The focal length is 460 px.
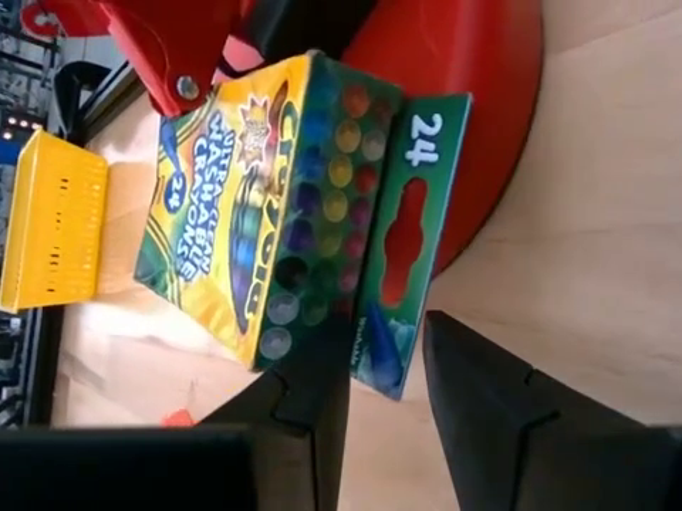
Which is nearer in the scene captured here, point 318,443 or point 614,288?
point 318,443

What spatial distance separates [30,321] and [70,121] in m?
0.226

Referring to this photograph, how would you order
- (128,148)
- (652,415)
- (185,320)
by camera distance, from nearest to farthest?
(652,415) → (185,320) → (128,148)

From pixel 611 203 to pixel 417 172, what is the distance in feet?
0.147

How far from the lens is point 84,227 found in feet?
1.324

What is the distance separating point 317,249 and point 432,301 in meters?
0.049

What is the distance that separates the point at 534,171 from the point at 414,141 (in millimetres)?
35

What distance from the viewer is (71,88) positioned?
1.511 ft

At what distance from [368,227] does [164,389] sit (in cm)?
21.6

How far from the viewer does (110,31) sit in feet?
0.415

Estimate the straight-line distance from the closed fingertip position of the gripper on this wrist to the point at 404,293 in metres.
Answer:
0.011

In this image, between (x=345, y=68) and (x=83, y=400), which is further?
(x=83, y=400)

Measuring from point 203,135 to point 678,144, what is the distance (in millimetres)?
126

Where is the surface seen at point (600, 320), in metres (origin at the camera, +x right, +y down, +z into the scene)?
(0.058, 0.015, 0.102)

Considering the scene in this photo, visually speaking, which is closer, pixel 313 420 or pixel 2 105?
pixel 313 420

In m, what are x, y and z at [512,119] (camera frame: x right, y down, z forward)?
(0.044, -0.035, 0.117)

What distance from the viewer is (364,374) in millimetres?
108

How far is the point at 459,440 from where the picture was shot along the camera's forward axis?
0.267 ft

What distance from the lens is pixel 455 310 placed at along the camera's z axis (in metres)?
0.131

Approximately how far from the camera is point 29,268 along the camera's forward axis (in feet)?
1.247

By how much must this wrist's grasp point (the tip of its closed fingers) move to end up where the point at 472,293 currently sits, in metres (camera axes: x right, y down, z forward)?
(0.024, -0.007, 0.019)

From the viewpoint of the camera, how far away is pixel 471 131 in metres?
0.111

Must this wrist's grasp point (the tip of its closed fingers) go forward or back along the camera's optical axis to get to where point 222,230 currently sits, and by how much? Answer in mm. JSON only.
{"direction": "forward", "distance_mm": 23}

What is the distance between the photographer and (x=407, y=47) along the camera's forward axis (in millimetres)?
119

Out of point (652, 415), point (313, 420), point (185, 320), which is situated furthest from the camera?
point (185, 320)

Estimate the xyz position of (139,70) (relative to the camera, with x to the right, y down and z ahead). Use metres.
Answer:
(-0.057, -0.053, 0.131)

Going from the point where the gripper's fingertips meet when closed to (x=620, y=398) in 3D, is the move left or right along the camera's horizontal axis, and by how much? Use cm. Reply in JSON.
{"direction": "right", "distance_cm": 4.8}
